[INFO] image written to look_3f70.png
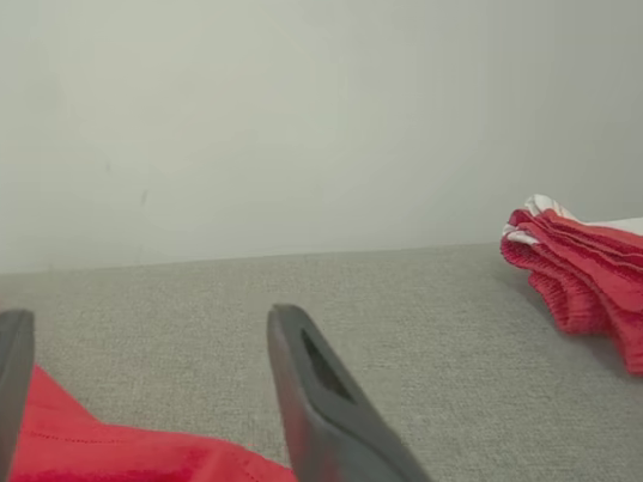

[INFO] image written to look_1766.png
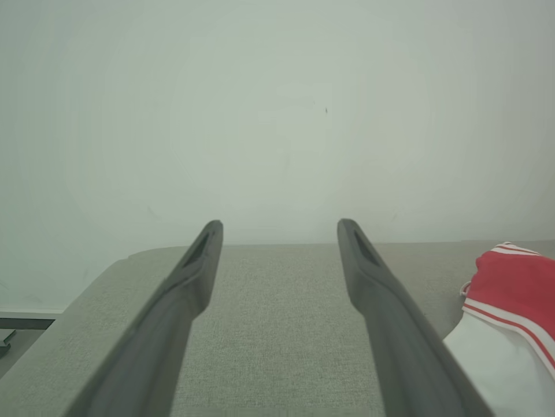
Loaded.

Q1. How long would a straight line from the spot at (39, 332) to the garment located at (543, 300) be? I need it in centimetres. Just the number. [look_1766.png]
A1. 108.5

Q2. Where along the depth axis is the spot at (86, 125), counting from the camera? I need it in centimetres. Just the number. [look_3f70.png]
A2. 56.3

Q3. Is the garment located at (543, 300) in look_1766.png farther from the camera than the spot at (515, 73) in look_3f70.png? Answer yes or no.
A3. no

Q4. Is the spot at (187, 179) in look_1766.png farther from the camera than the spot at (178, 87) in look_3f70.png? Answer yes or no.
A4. yes

